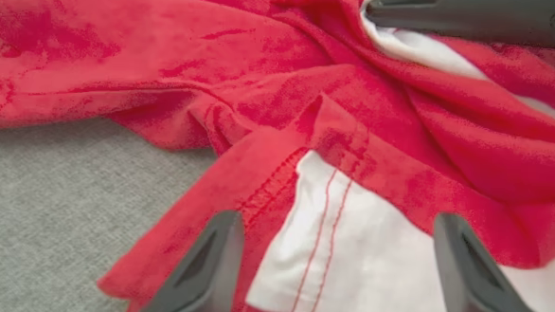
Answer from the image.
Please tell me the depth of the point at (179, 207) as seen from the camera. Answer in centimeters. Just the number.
12.4
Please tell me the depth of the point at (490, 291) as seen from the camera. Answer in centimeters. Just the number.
7.6
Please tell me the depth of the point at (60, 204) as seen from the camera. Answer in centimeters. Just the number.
16.0
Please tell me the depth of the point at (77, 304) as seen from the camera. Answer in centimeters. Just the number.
13.3
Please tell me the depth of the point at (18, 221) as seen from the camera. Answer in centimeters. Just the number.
15.5
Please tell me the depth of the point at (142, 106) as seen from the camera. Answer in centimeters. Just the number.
18.0
